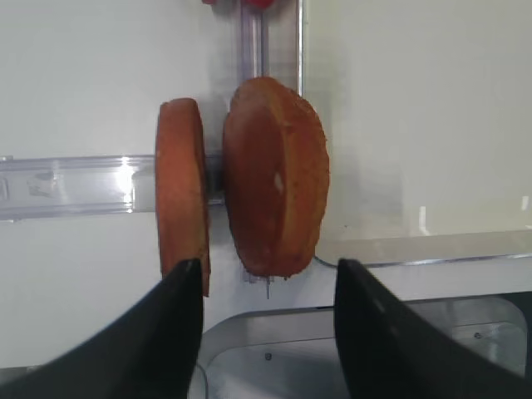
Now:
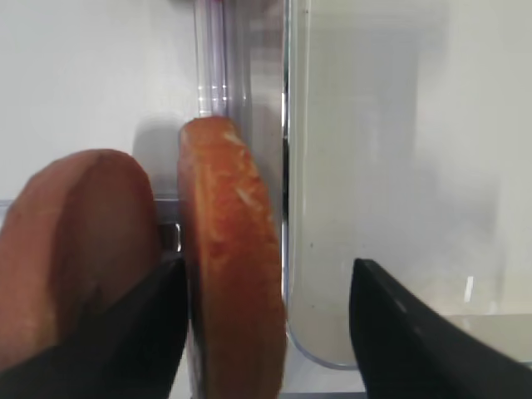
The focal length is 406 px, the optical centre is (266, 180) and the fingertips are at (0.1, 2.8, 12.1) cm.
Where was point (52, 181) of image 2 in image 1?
[177, 106]
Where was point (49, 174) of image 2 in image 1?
[174, 102]
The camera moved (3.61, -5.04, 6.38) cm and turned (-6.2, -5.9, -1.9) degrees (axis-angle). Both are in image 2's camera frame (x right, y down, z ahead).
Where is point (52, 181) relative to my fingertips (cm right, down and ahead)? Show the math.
In image 1: (177, 106)
Lens distortion: small
Without the rotation = (177, 106) rotated by (6.2, 5.9, 1.9) degrees = (222, 59)
Parallax in x = 222 - 52 = 170 px
Pixels from centre = 222 - 266 = -44 px
Depth = (focal length * move right - pixels from centre * move ahead) / parallax = (406 * 3.61 - (-44) * 6.38) / 170 = (1465.66 - (-280.72)) / 170 = 1746.38 / 170 = 10.3 cm
Right of the camera = (x - centre x) * depth / focal length = (52 - 266) * 10.3 / 406 = -5.4 cm
Down from the camera = (y - centre y) * depth / focal length = (181 - 180) * 10.3 / 406 = 0.0 cm
From the fingertips = (right, down, depth) - fingertips = (-5.4, 0.0, 10.3) - (0.1, 2.8, 12.1) = (-5.5, -2.8, -1.8) cm
Would closing now pinch that exact spot? no
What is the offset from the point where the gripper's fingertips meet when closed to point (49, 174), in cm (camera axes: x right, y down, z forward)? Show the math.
In image 1: (174, 102)
Lens distortion: small
Without the rotation = (174, 102) rotated by (6.2, 5.9, 1.9) degrees = (219, 55)
Parallax in x = 219 - 49 = 170 px
Pixels from centre = 219 - 266 = -47 px
Depth = (focal length * move right - pixels from centre * move ahead) / parallax = (406 * 3.61 - (-47) * 6.38) / 170 = (1465.66 - (-299.86)) / 170 = 1765.52 / 170 = 10.4 cm
Right of the camera = (x - centre x) * depth / focal length = (49 - 266) * 10.4 / 406 = -5.6 cm
Down from the camera = (y - centre y) * depth / focal length = (174 - 180) * 10.4 / 406 = -0.2 cm
From the fingertips = (right, down, depth) - fingertips = (-5.6, -0.2, 10.4) - (0.1, 2.8, 12.1) = (-5.7, -3.0, -1.7) cm
Would closing now pinch that exact spot? no
